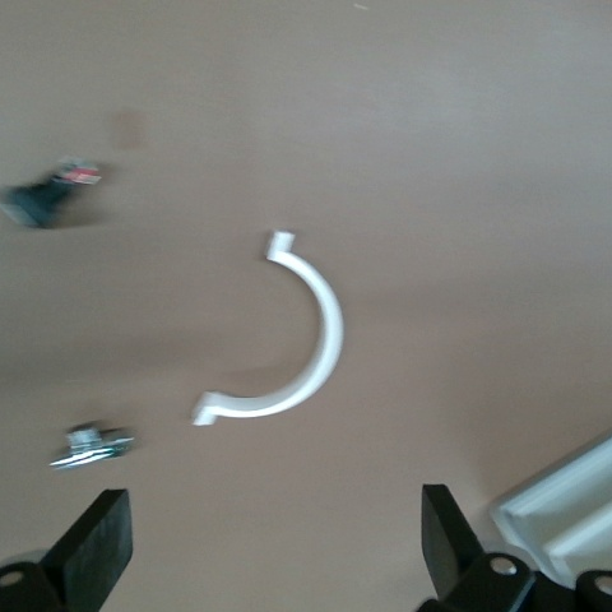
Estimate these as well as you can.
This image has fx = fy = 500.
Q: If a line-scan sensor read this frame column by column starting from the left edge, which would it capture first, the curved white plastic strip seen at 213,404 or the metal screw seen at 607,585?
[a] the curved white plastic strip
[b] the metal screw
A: a
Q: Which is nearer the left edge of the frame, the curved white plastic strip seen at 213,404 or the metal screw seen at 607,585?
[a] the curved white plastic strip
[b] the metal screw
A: a
